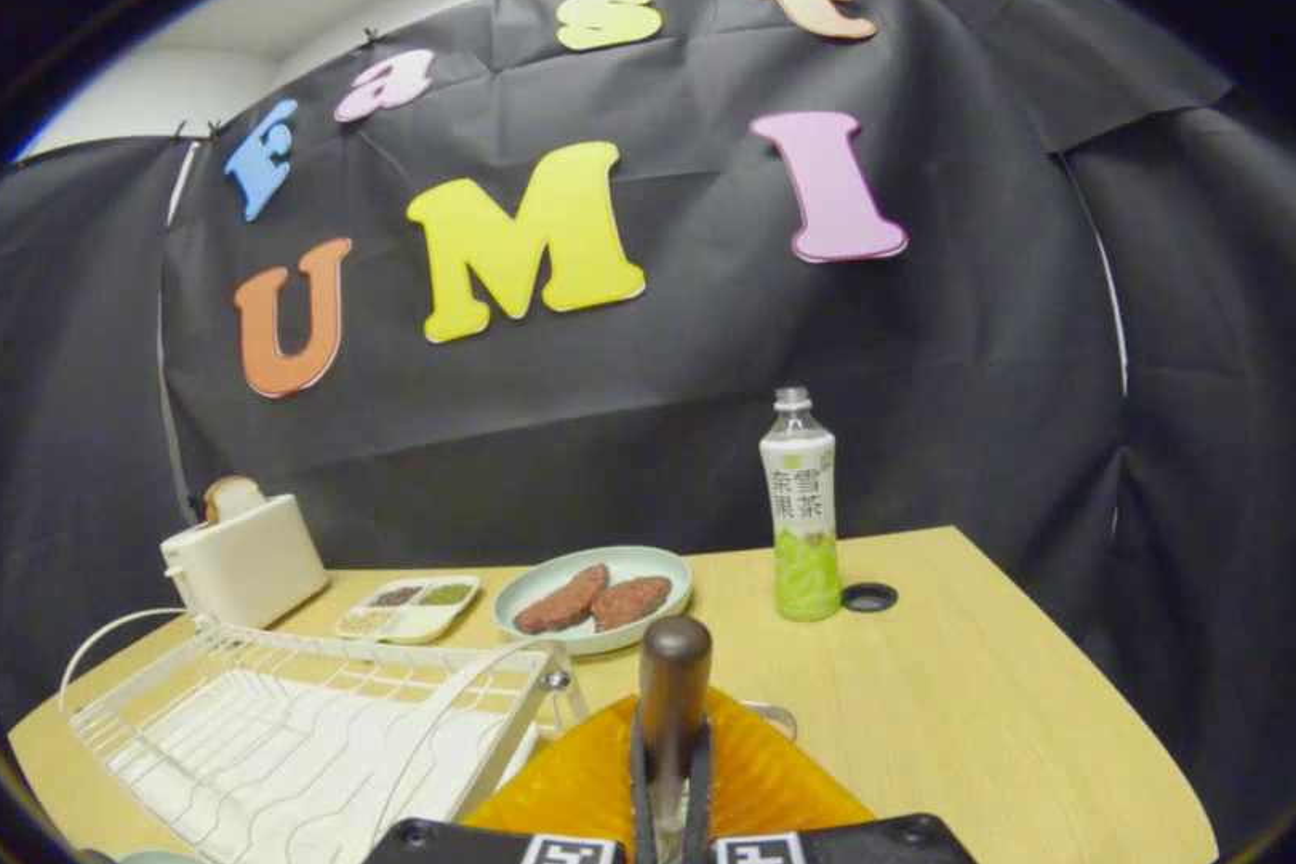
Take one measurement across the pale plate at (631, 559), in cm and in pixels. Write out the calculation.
True span ≈ 19.9 cm
Opposite edges: (497, 622), (691, 579)
Span in the image = √((691 − 497)² + (622 − 579)²) = 199 px
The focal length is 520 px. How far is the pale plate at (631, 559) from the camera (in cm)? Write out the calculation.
Distance = focal length × true span / span in the image = 520 × 19.9 / 199 = 52.0 cm
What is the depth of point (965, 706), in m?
0.250
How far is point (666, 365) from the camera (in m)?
0.657
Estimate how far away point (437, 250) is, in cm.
65.7
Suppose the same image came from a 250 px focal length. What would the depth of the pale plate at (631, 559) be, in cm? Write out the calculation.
Distance = focal length × true span / span in the image = 250 × 19.9 / 199 = 25.0 cm
